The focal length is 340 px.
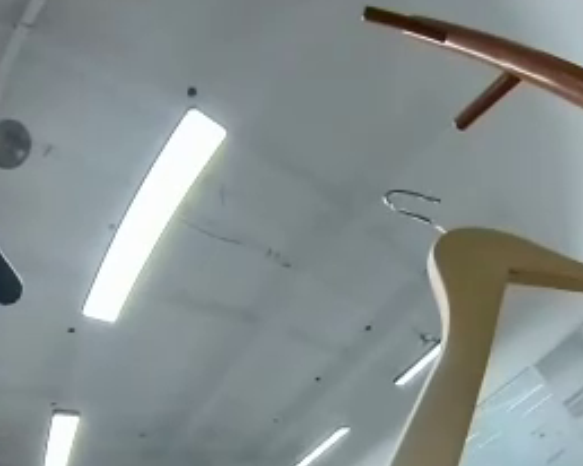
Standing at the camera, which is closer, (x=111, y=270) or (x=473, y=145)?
(x=111, y=270)

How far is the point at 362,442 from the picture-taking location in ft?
14.54

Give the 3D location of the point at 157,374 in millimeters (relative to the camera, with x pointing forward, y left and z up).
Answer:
(3293, 1433, -1340)

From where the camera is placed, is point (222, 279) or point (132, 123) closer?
point (132, 123)

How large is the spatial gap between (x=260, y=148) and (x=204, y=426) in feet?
11.73

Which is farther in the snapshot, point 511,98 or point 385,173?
point 385,173

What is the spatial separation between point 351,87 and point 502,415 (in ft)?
12.75

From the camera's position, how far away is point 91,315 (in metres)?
1.72

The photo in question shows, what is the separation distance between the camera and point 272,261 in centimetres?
301.0

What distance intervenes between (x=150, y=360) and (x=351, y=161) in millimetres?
2569

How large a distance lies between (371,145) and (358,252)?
3.379 feet

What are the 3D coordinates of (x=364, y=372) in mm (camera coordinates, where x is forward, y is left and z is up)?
(4399, -992, -1901)

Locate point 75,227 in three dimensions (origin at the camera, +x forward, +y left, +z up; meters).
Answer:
(2.314, 1.459, 0.116)

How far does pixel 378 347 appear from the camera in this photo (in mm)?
4203

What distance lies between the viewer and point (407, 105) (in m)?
2.52

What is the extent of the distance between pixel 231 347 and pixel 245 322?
1.220 feet

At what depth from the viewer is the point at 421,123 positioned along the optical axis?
8.613 ft

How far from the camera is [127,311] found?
281.4 cm

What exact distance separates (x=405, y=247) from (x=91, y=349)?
122.63 inches

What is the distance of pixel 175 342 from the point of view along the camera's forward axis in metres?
3.16

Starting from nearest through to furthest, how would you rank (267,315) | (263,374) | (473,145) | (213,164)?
1. (213,164)
2. (473,145)
3. (267,315)
4. (263,374)

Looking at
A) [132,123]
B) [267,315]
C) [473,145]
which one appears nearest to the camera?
[132,123]

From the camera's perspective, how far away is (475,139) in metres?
2.78
